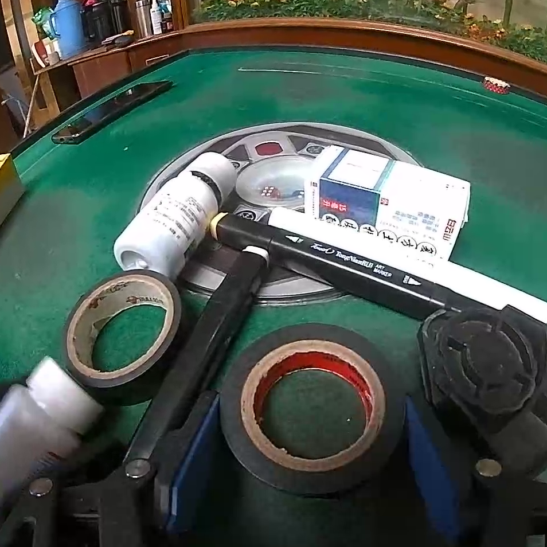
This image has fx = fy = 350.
1. Let's figure out how wide the black tape roll located at (x=335, y=350) is.
6.1 cm
2. What's the z-distance of the black tape roll located at (x=335, y=350) from the camera?
12.4 cm
